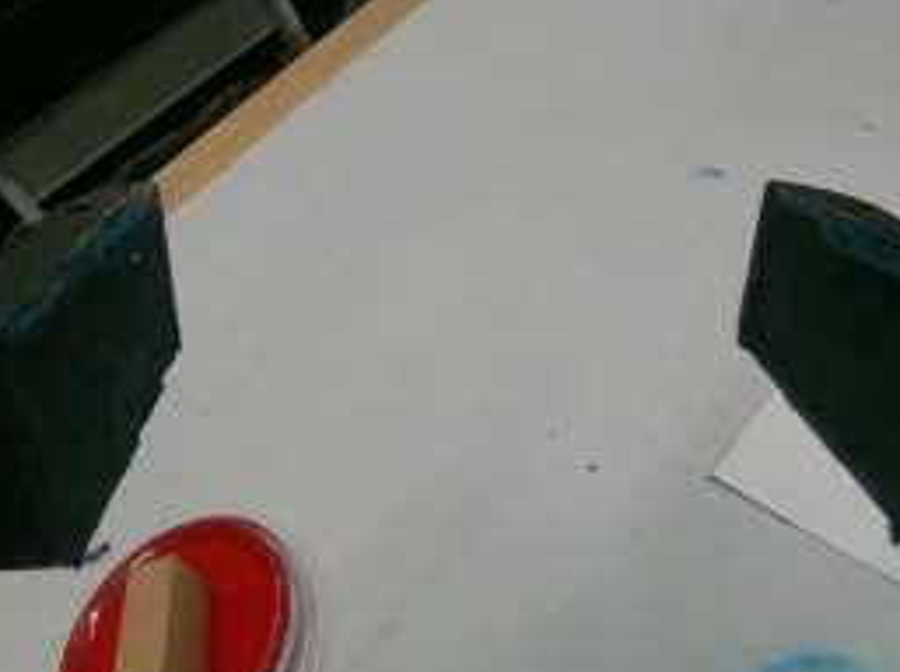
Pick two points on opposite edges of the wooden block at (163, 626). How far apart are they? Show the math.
Physical span ≈ 2.4 cm
Endpoints: (120, 626), (208, 626)
Apparent span = 208 − 120 = 88 px
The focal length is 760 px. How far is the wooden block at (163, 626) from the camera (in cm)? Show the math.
Depth = focal length × physical span ÷ apparent span = 760 × 2.4 ÷ 88 = 20.7 cm
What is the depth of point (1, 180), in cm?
152.5
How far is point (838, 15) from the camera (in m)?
0.347
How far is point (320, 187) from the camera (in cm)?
40.1
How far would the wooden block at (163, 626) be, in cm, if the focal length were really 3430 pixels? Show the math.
Depth = focal length × physical span ÷ apparent span = 3430 × 2.4 ÷ 88 = 93.5 cm
